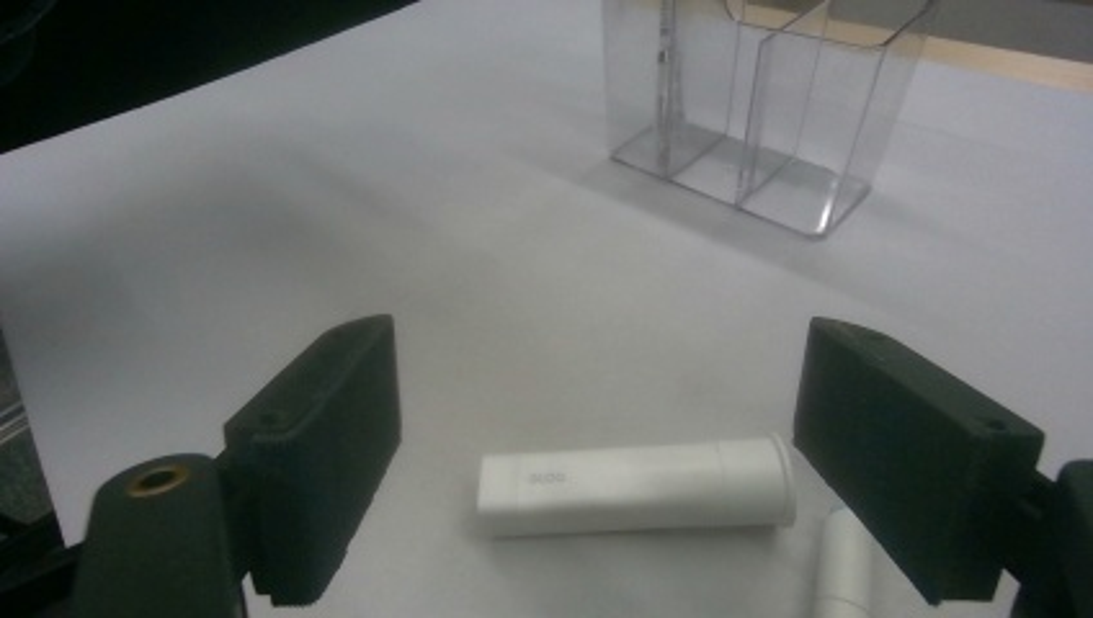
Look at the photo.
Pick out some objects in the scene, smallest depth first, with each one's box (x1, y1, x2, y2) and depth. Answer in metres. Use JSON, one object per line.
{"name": "white cylindrical tube", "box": [477, 435, 797, 536], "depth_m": 0.153}
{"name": "white cylindrical tube", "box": [815, 507, 874, 618], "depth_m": 0.153}
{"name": "clear plastic organizer", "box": [603, 0, 936, 237], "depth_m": 0.227}

